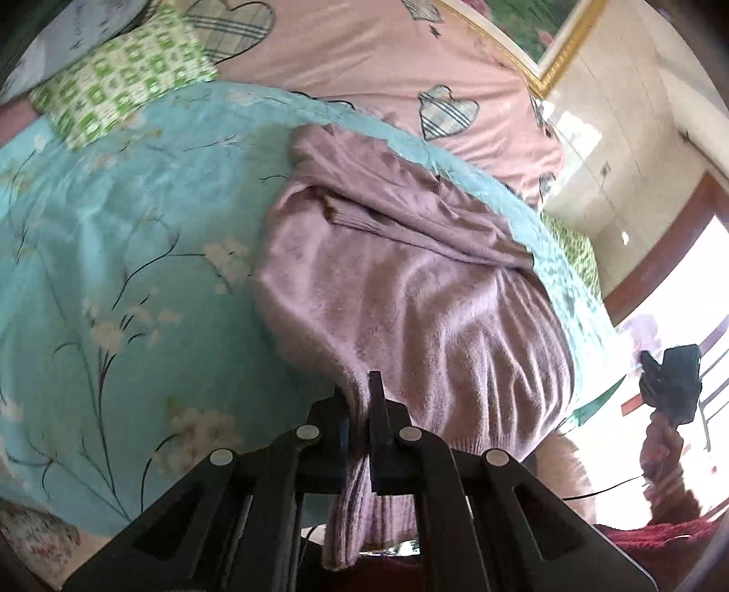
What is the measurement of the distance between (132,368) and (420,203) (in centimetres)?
44.1

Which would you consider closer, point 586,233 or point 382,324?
point 382,324

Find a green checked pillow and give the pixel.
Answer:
[119, 78]

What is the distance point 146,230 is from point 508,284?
50.2cm

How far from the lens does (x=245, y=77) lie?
45.5cm

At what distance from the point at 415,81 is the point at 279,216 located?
1.752ft

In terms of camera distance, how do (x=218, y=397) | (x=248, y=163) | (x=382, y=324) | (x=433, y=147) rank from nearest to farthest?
1. (x=218, y=397)
2. (x=382, y=324)
3. (x=248, y=163)
4. (x=433, y=147)

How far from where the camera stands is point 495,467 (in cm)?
5.8

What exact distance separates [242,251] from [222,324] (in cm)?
8.3

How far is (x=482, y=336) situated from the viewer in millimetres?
307

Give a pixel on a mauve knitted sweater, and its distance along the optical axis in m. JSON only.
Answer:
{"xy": [410, 292], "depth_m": 0.303}

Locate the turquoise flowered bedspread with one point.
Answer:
(114,273)

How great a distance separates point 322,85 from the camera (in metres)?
0.53

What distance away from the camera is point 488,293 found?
375 millimetres

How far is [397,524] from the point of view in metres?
0.12

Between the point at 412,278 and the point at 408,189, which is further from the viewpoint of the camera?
the point at 408,189

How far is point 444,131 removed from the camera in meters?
0.67

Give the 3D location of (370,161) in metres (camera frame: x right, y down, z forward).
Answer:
(0.020, -0.260, 0.464)

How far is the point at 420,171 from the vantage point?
0.52 meters

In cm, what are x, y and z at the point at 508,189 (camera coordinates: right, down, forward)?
(54.1, -42.0, 85.9)
